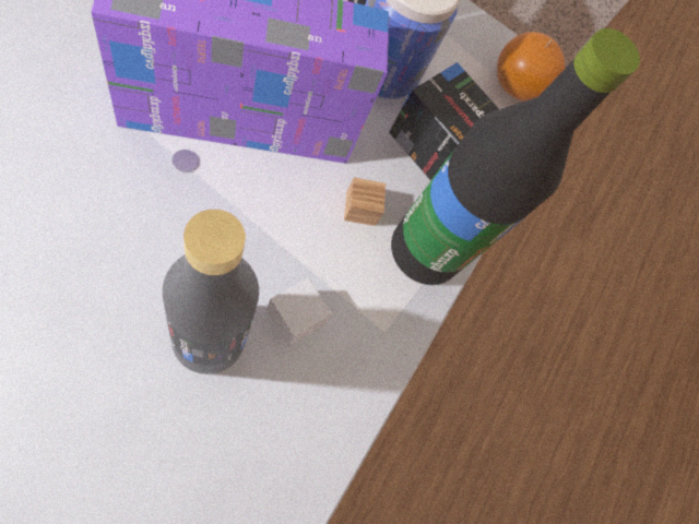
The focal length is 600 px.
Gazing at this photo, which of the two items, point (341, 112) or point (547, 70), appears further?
point (547, 70)

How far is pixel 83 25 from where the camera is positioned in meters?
0.592

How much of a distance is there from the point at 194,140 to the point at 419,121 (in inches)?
8.44

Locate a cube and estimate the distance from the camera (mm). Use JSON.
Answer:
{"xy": [365, 201], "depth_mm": 559}

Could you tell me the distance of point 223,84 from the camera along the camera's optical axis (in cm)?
49.6

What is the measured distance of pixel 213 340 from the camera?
39.0 centimetres

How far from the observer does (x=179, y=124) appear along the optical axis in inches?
21.84

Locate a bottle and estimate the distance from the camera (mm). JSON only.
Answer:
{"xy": [507, 165], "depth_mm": 392}

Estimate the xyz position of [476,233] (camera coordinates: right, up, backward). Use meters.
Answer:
(0.099, 0.022, -0.460)

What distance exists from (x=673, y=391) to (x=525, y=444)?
43.9 cm

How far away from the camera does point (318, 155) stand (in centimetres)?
59.2

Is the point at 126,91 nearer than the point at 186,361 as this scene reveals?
No

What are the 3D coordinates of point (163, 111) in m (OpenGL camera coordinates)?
(-0.162, 0.131, -0.537)

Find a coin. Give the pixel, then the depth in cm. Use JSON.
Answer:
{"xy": [185, 161], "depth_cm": 56.5}

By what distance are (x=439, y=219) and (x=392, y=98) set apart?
223 mm

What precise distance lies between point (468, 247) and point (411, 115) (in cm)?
16.7

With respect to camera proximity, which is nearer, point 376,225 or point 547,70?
point 376,225

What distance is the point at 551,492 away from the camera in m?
1.283

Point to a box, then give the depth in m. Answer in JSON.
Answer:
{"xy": [246, 70], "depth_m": 0.477}

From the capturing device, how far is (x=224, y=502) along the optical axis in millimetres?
477

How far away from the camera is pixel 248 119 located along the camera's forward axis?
1.773 feet
